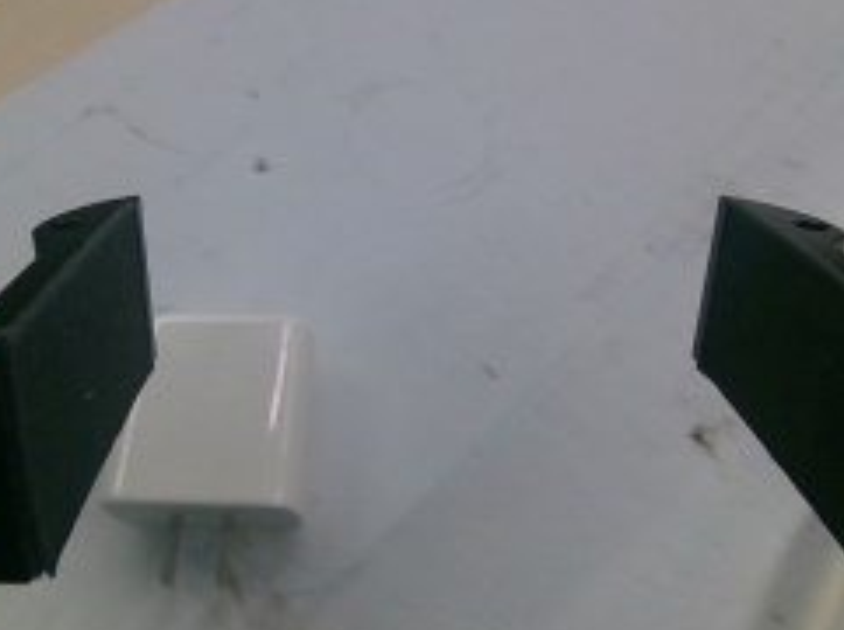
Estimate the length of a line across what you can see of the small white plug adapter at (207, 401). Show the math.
True size ≈ 4.9 cm
Edges: (200, 515), (213, 316)
Apparent size = sqrt((213 - 200)^2 + (515 - 316)^2) = 199 px
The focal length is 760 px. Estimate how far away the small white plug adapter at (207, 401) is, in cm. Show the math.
Distance from the camera = focal length * true size / apparent size = 760 * 4.9 / 199 = 18.7 cm
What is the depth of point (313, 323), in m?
0.224
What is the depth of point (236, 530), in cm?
19.3
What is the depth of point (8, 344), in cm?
6.8
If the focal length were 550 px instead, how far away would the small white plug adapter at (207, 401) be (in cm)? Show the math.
Distance from the camera = focal length * true size / apparent size = 550 * 4.9 / 199 = 13.5 cm
